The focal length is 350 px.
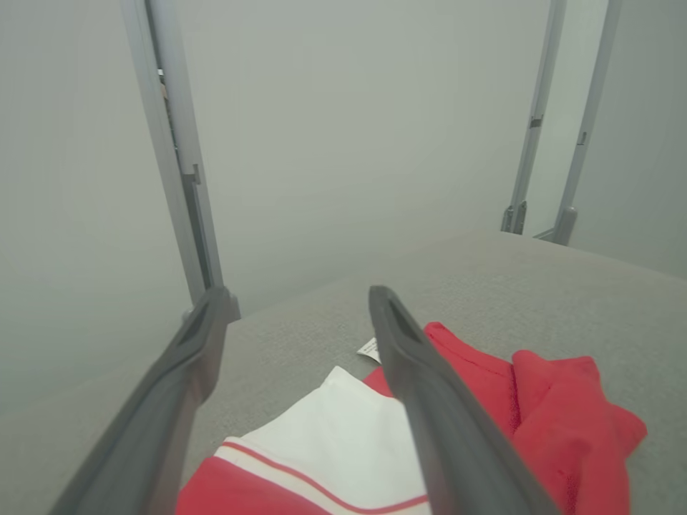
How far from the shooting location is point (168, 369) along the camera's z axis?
7.0 cm

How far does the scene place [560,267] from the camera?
49.8cm

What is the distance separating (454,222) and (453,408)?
3.357 ft

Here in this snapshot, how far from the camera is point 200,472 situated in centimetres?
17.9

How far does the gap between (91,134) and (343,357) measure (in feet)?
1.523

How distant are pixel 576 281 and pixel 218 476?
0.464 meters

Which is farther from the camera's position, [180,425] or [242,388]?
[242,388]

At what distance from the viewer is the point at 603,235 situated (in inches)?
41.85

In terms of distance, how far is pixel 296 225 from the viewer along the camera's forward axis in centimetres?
73.0

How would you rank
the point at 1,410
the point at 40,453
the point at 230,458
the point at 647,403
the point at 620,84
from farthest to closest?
the point at 620,84 > the point at 1,410 > the point at 647,403 > the point at 40,453 > the point at 230,458

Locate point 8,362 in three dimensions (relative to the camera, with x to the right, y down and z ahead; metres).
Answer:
(-0.521, 0.163, 0.472)

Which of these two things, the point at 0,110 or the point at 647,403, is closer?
the point at 647,403

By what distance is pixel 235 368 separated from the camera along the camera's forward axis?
316 millimetres

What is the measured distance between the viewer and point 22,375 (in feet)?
1.601

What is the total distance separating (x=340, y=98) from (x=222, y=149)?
25.3cm

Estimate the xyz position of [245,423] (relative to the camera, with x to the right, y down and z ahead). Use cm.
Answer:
(-7.4, 12.7, 25.5)

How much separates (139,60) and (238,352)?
439 mm

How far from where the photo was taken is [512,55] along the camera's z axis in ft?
3.068

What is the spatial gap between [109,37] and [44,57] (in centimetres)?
8.7

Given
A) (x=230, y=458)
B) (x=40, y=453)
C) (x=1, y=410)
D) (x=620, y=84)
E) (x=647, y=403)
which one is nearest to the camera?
(x=230, y=458)

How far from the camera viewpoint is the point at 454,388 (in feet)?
0.236

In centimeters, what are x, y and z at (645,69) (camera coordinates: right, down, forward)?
(71.7, -44.9, 89.7)

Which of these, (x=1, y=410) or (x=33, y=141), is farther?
(x=1, y=410)
